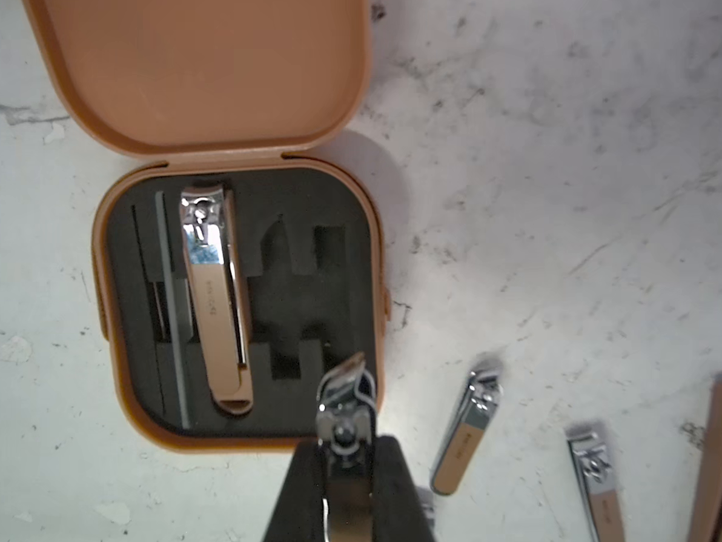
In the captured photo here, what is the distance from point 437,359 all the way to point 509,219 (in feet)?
0.20

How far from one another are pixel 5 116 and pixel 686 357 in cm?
29.1

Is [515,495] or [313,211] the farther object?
[515,495]

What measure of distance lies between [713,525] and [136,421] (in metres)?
0.23

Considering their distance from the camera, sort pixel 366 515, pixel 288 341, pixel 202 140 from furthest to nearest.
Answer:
pixel 288 341
pixel 202 140
pixel 366 515

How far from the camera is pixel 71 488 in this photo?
19.6 cm

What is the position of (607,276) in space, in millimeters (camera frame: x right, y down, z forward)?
(96, 1, 166)

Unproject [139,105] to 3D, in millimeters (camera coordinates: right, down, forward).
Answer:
(-77, -53, 134)

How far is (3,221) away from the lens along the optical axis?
16.6 cm

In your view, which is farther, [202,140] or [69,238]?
[69,238]

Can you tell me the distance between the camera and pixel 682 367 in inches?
6.83

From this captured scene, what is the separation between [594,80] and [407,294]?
0.334ft

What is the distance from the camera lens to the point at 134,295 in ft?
0.52

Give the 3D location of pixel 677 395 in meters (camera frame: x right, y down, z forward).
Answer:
(0.128, 0.046, 0.176)

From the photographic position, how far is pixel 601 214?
16.0cm

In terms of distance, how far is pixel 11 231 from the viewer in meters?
0.17

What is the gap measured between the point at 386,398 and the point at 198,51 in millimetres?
144

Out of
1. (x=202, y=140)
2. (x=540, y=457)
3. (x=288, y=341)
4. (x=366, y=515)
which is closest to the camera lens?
(x=366, y=515)

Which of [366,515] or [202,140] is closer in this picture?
[366,515]

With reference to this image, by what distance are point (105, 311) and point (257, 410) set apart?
69mm

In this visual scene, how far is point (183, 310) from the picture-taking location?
0.513 feet

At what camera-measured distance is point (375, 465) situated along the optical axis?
0.288 ft

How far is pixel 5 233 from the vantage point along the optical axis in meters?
0.17
